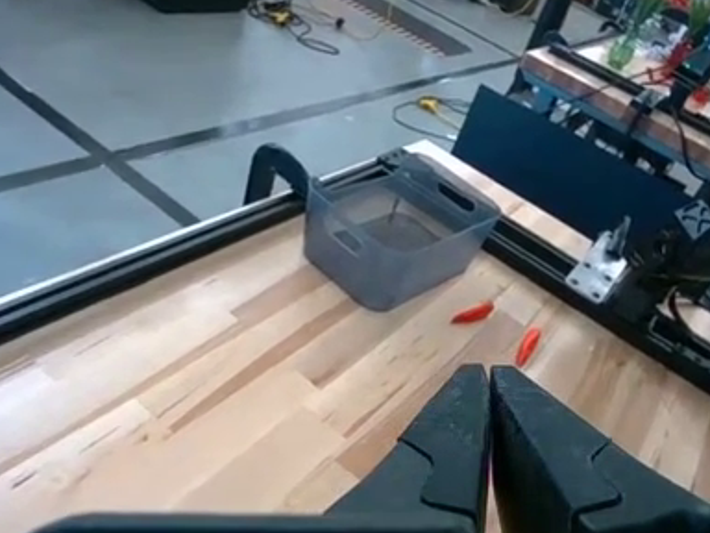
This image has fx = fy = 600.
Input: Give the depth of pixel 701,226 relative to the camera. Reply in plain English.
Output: Relative to the camera, pixel 701,226 sits at a depth of 23.0 in.
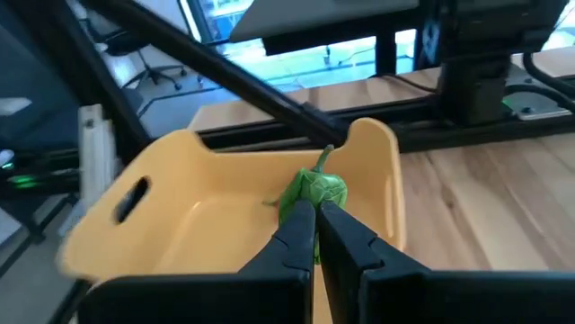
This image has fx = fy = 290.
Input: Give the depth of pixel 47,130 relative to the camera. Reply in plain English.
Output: Relative to the camera, pixel 47,130 sits at a depth of 52.1 in.
